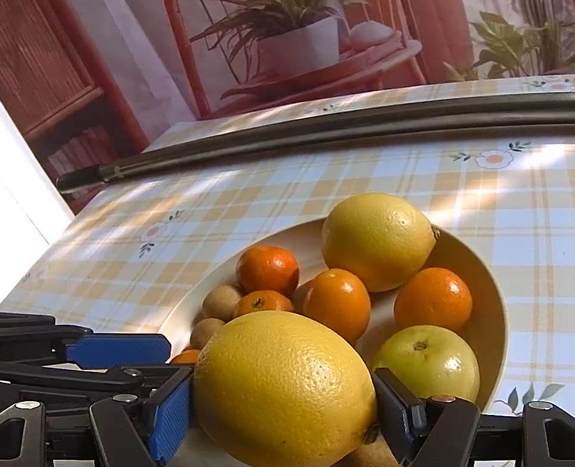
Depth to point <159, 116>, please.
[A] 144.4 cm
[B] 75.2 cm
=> B
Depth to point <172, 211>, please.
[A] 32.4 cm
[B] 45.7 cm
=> B
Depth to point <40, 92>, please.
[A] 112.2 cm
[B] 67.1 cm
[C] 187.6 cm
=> B
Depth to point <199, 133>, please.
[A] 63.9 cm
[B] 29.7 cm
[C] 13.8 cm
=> A
